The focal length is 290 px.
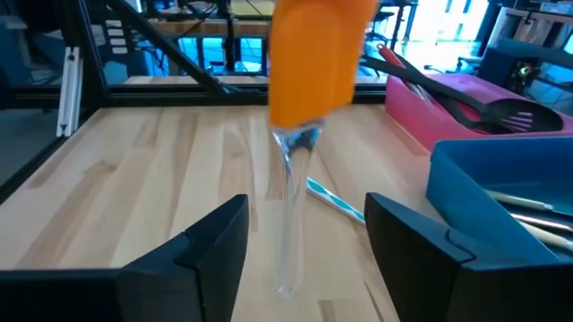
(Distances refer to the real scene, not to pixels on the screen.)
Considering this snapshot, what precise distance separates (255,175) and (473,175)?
0.904 ft

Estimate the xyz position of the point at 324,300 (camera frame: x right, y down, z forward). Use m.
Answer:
(0.032, 0.115, 0.236)

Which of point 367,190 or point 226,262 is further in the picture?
point 367,190

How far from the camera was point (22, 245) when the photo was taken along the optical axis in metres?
0.27

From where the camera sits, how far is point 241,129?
0.49 meters

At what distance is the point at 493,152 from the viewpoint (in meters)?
0.35

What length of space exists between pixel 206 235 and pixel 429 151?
447 mm

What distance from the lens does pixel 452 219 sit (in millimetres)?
305

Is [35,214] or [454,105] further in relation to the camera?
[454,105]

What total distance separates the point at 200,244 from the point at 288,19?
60 mm

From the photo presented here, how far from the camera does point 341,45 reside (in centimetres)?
8.0

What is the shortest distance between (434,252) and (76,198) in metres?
0.38

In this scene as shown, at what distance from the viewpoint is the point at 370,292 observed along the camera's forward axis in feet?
0.80

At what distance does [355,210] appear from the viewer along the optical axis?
0.32 m

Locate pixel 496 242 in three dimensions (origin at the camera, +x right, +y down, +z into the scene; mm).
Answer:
(182, 72, 248)

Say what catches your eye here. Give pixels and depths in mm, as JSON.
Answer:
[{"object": "thin teal-and-white stick", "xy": [336, 199], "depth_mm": 333}]

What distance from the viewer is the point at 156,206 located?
0.32 metres

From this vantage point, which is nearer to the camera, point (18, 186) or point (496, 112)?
point (18, 186)
